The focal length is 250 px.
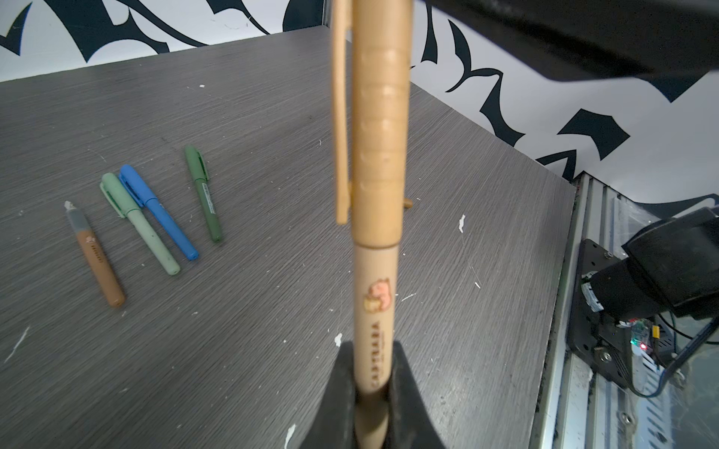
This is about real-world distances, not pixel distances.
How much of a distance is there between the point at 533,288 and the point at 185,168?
47.4 cm

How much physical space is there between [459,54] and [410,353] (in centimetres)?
59.4

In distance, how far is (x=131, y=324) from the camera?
0.693 ft

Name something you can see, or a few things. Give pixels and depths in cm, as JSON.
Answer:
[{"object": "tan pen", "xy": [376, 311], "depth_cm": 6.4}, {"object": "dark green pen", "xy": [202, 194], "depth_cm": 28.4}, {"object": "pale green pen", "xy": [140, 226], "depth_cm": 24.8}, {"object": "orange-brown pen", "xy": [95, 256], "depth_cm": 22.4}, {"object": "tan cap", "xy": [379, 137], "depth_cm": 5.4}]

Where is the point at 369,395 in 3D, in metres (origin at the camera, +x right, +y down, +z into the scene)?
(0.000, 0.048, 0.071)

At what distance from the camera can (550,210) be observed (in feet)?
1.45

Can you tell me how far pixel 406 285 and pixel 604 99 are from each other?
517 millimetres

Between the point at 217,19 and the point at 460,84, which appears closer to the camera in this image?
the point at 217,19

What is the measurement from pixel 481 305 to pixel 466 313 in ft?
0.09

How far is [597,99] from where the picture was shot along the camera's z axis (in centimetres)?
47.5

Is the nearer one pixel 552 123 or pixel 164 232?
pixel 164 232

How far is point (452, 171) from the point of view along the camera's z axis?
439mm

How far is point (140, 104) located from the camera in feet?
1.16

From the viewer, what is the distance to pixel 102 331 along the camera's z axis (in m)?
0.20

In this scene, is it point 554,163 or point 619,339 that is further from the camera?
point 554,163

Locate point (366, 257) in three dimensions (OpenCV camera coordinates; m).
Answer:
(0.000, 0.010, 0.061)

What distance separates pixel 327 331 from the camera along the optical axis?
245 millimetres

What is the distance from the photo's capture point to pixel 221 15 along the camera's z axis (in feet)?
1.64
